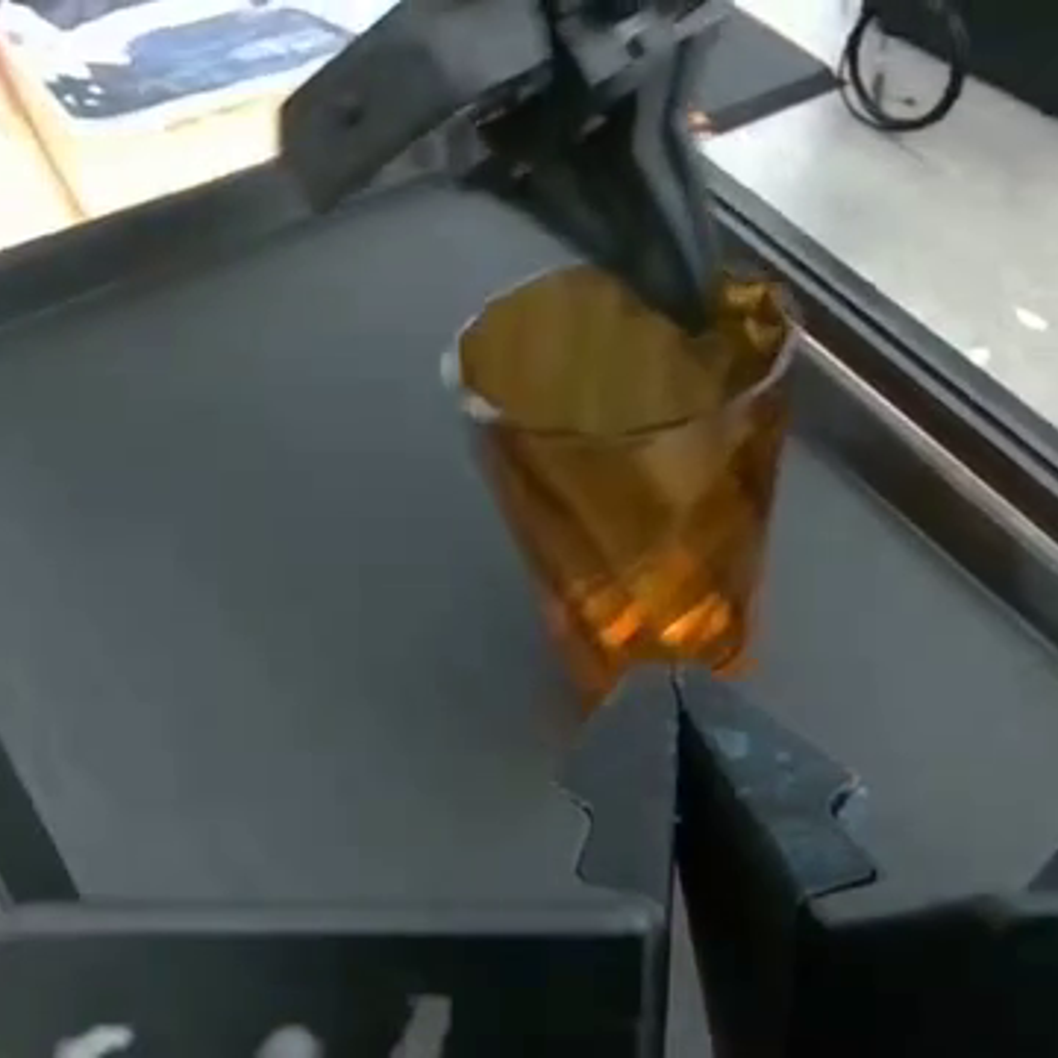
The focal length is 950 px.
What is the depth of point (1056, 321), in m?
1.889
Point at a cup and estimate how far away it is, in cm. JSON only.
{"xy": [639, 504], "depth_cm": 25.2}
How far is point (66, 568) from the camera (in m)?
0.346
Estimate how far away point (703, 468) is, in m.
0.251
